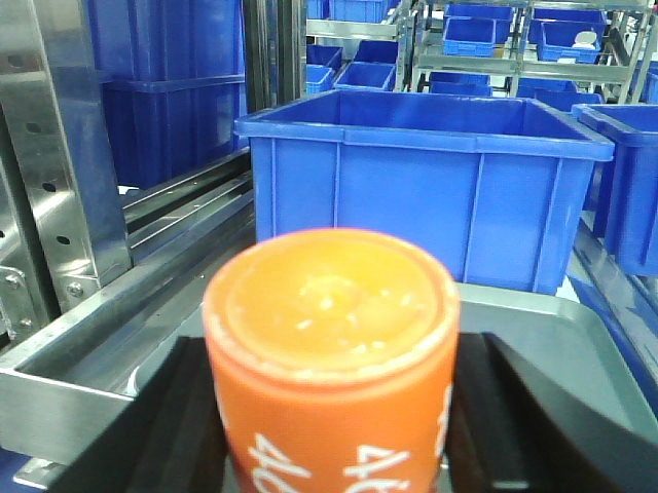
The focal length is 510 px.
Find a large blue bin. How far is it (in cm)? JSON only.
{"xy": [422, 175], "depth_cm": 49.4}
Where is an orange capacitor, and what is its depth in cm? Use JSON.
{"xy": [331, 340], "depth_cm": 8.2}
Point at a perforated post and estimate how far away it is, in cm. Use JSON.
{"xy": [51, 154], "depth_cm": 41.0}
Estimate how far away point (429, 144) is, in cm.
47.3
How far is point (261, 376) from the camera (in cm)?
7.8
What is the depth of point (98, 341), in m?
0.439
